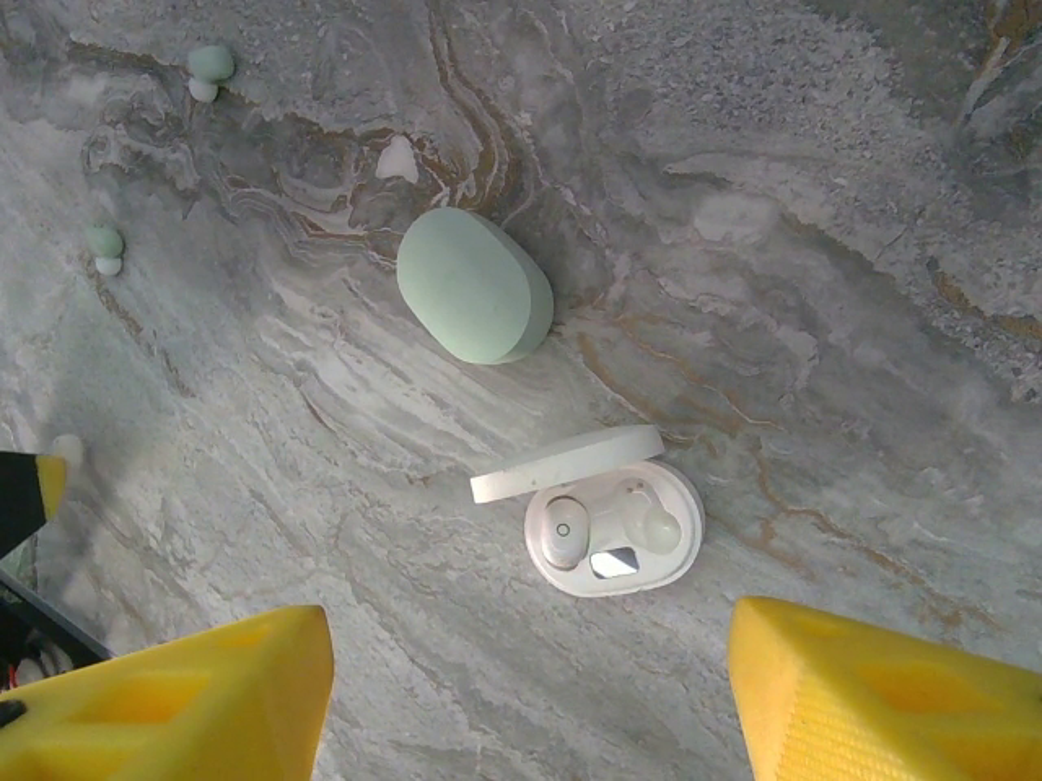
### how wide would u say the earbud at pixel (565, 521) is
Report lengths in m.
Around 0.014 metres across.

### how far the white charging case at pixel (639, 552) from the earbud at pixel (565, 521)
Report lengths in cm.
Best guess: 2.4 centimetres.

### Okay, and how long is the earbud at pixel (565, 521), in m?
0.023 metres, roughly.

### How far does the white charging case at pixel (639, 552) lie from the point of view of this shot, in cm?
It's roughly 19.5 centimetres from the lens.

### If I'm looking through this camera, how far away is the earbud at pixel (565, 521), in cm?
The camera is 20.0 centimetres from the earbud at pixel (565, 521).

